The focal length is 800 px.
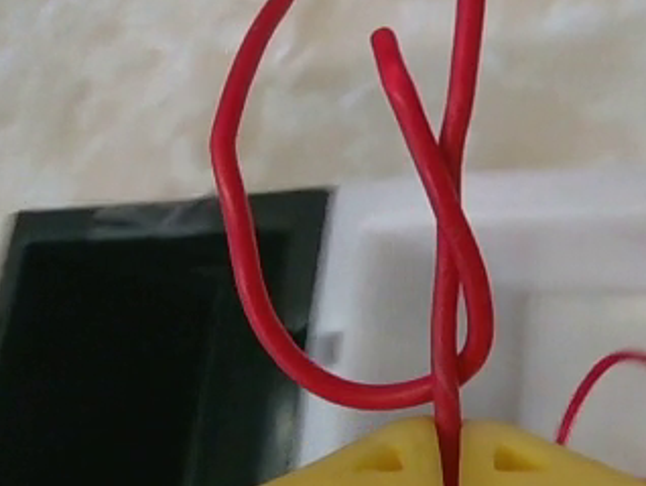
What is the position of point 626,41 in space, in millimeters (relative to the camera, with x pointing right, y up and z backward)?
(89, 59, -220)

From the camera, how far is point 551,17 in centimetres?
23.8

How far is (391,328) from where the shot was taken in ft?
0.55

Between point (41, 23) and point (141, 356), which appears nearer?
point (141, 356)

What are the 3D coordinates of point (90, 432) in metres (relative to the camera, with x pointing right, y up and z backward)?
(-0.069, -0.056, -0.260)

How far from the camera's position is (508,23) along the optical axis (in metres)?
0.25

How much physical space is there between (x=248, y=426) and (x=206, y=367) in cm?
2.9

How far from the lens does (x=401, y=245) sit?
0.17 m

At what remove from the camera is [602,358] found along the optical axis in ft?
0.67

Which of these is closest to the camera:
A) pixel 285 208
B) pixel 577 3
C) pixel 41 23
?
pixel 285 208

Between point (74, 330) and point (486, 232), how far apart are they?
0.490 ft

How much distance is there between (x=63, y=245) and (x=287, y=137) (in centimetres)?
9.6

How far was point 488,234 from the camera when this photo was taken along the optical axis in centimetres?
15.2

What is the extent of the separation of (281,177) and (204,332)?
0.199ft

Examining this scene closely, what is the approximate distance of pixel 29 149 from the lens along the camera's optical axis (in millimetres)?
408

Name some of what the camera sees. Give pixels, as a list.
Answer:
- red cable (232, 100)

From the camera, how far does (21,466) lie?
24.3cm

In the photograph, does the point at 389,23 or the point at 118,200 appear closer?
the point at 389,23
